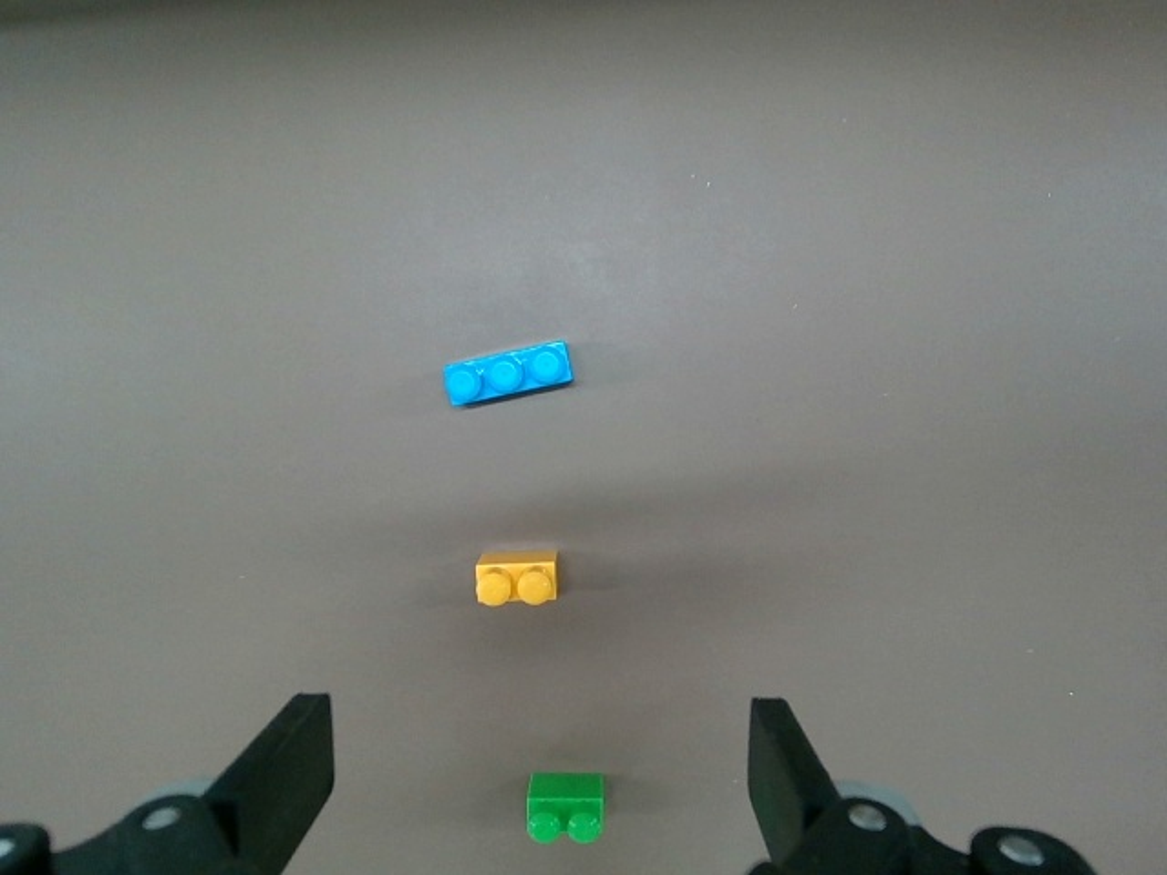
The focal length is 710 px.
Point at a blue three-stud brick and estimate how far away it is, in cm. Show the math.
Pixel: (504, 374)
Opposite edges: (445, 387), (570, 360)
Span in pixels = √((570 − 445)² + (387 − 360)²) = 128 px
True span ≈ 9.5 cm
Depth = focal length × true span / span in pixels = 710 × 9.5 / 128 = 52.7 cm
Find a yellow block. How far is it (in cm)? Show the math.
Pixel: (524, 575)
Opposite edges: (476, 578), (557, 578)
Span in pixels = 557 − 476 = 81 px
True span ≈ 6.2 cm
Depth = focal length × true span / span in pixels = 710 × 6.2 / 81 = 54.3 cm
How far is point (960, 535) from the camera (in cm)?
59.1
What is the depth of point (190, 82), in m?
0.542
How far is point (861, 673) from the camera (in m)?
0.605
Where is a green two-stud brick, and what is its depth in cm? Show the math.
Pixel: (566, 802)
Opposite edges: (527, 808), (602, 808)
Span in pixels = 602 − 527 = 75 px
True span ≈ 6.1 cm
Depth = focal length × true span / span in pixels = 710 × 6.1 / 75 = 57.7 cm
